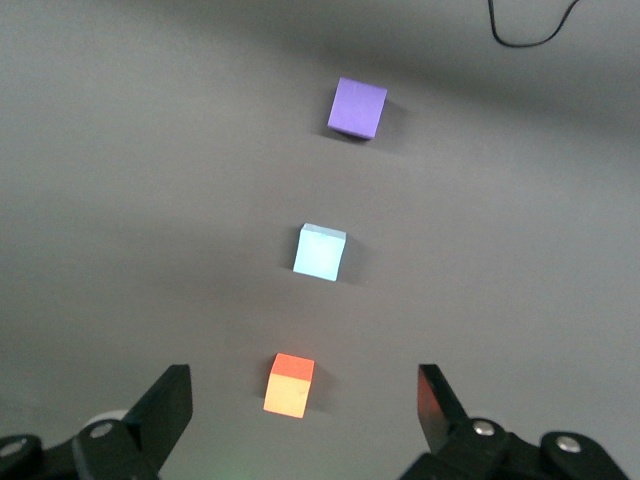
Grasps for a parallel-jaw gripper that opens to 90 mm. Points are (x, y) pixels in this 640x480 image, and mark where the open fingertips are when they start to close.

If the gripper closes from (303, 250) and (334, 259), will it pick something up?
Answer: No

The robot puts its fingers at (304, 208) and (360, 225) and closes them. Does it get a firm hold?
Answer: No

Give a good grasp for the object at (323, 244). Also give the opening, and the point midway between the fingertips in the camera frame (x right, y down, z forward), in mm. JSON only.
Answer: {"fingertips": [[292, 244], [347, 256]], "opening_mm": 79, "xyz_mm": [-4, 13, 548]}

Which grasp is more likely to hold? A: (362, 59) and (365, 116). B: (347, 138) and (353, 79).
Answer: B

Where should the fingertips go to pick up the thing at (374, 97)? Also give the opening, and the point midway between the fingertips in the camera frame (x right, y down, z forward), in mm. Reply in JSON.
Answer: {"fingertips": [[326, 102], [386, 119]], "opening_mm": 81, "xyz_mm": [44, -171, 508]}

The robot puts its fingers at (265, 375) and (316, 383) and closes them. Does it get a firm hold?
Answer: Yes

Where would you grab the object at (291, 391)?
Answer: [[264, 377], [315, 389]]

